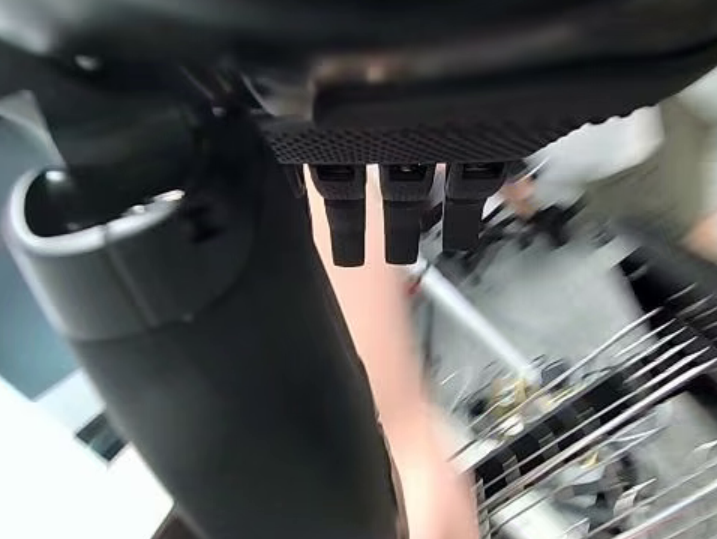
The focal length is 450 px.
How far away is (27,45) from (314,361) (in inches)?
1.79

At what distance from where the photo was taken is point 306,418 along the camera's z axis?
0.206 ft

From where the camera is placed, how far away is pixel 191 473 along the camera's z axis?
6.3 centimetres

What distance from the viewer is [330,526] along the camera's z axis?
7.4cm

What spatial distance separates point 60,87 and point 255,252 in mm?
24

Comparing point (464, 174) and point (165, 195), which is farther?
point (464, 174)

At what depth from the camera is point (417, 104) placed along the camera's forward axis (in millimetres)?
52

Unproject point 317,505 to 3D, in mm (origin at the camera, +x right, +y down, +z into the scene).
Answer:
(-7, 37, 70)

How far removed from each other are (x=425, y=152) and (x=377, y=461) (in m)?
0.054

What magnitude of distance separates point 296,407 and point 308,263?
0.065 feet

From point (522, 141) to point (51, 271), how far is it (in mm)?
65

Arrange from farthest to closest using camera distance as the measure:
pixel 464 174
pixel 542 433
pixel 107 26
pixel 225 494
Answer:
1. pixel 542 433
2. pixel 464 174
3. pixel 225 494
4. pixel 107 26

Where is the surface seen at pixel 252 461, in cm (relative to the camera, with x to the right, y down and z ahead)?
(-1.5, 2.7, 6.3)

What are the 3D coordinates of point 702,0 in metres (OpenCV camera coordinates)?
(0.033, -0.025, 0.042)

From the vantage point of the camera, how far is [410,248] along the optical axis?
184 mm

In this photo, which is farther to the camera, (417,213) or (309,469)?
(417,213)

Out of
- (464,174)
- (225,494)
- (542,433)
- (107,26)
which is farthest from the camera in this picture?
(542,433)

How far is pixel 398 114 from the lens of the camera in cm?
5.5

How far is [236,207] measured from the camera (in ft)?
0.168

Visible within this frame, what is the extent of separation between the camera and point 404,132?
7.1 cm

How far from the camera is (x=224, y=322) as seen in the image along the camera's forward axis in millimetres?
53
